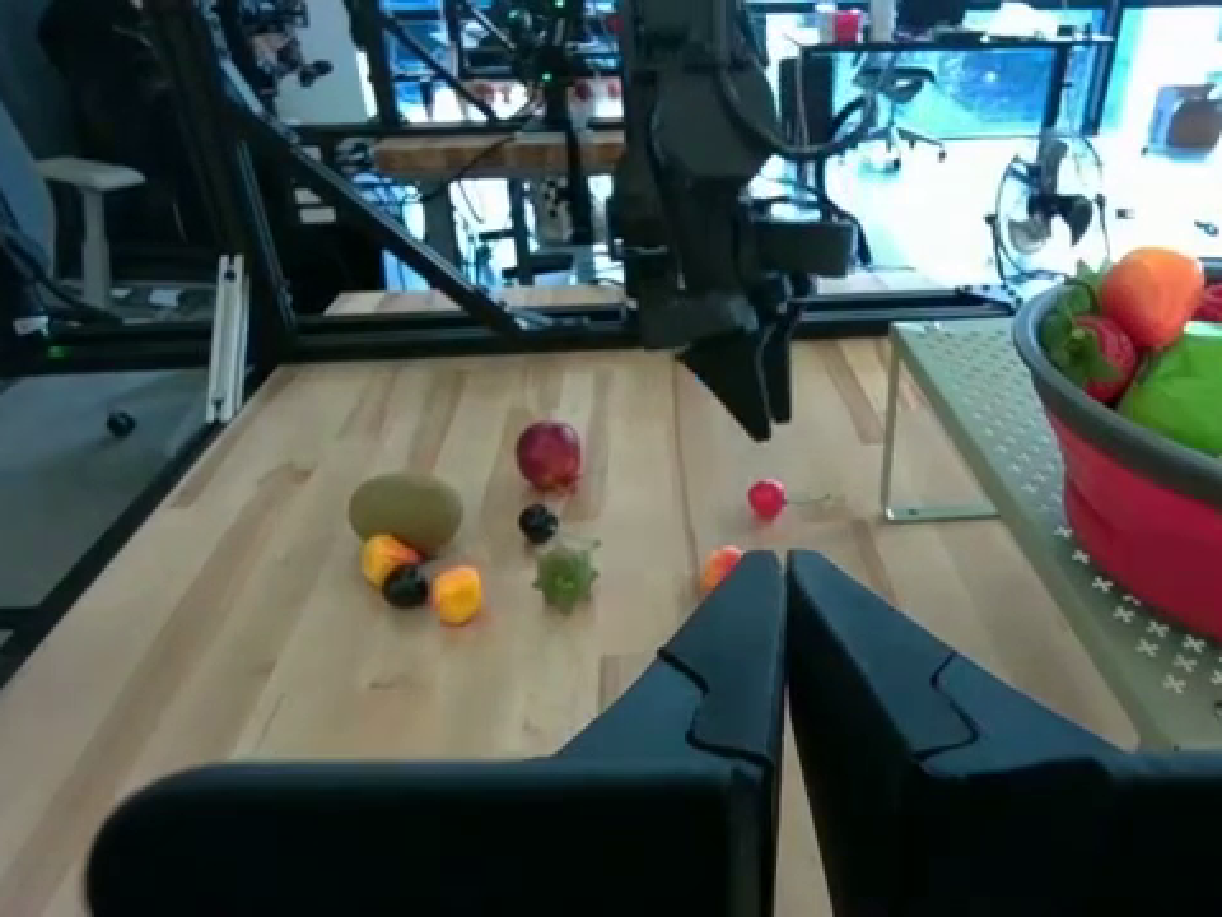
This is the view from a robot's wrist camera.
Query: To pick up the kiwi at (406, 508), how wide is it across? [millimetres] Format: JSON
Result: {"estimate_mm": 39}
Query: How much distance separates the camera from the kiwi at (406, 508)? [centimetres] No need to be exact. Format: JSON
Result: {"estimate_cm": 51}
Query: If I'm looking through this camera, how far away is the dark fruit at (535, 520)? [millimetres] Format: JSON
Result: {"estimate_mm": 532}
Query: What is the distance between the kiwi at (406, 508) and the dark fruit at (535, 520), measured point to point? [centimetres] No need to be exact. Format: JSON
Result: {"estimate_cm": 8}
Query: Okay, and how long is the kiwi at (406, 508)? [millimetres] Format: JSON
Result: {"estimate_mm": 68}
